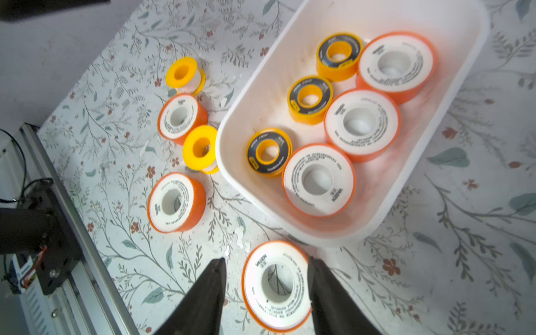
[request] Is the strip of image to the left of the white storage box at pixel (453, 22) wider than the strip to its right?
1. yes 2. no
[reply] 1
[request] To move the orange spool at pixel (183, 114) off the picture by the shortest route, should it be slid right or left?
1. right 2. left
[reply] 2
